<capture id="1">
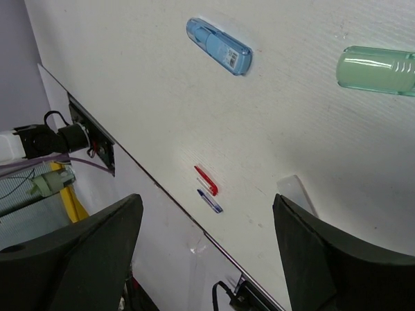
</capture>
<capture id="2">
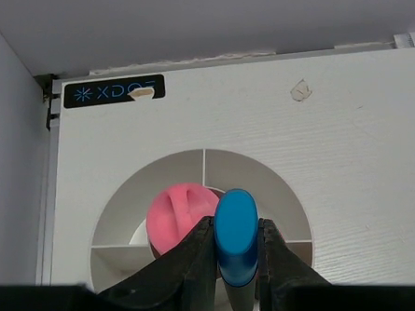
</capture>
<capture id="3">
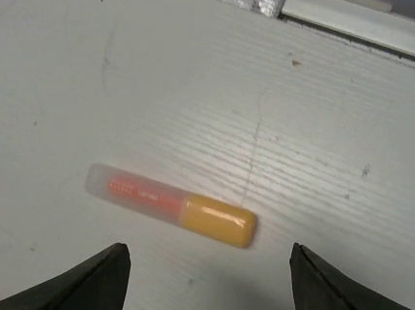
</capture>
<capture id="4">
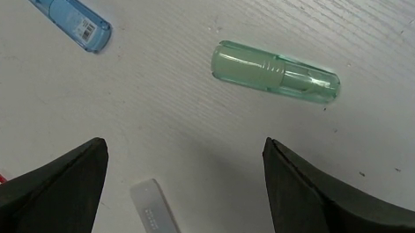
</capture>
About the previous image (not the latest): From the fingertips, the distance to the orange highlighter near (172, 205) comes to 102 mm.
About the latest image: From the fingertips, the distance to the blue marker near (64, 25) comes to 170 mm.
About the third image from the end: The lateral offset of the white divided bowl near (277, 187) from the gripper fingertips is 24 mm to the right.
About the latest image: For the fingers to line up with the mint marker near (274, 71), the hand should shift 55 mm to the right.
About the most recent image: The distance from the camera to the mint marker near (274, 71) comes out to 227 mm.
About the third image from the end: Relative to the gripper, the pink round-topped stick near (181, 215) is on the left.
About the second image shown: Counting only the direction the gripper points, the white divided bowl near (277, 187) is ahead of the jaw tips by 92 mm.
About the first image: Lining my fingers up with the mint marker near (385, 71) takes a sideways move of 111 mm to the right.
